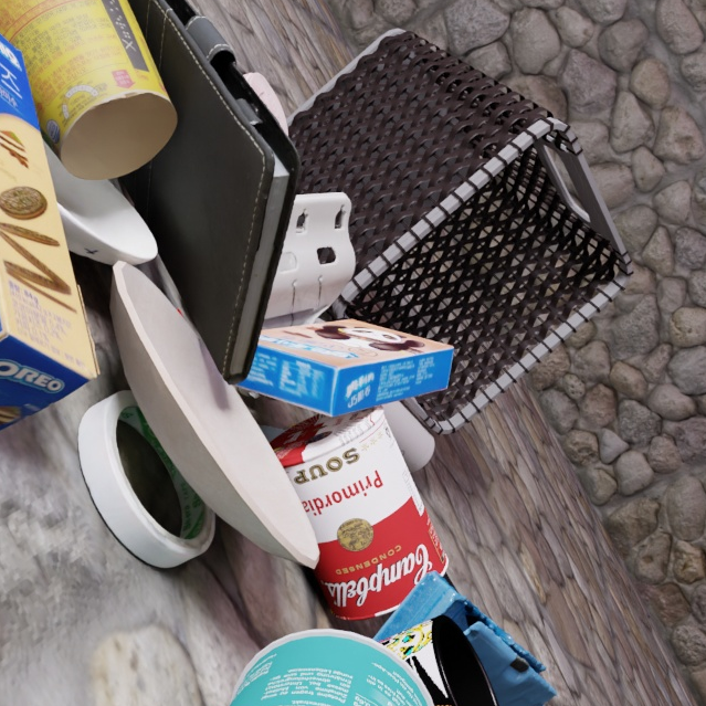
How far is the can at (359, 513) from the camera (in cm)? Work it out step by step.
Edges: (313, 416), (394, 610)
Actual span ≈ 13.8 cm
Span in pixels = √((394 − 313)² + (610 − 416)²) = 210 px
Focal length ≈ 1010 px
Depth = focal length × actual span / span in pixels = 1010 × 13.8 / 210 = 66.4 cm
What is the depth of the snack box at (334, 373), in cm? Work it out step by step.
Edges: (258, 337), (447, 387)
Actual span ≈ 12.9 cm
Span in pixels = √((447 − 258)² + (387 − 337)²) = 196 px
Depth = focal length × actual span / span in pixels = 1010 × 12.9 / 196 = 66.5 cm
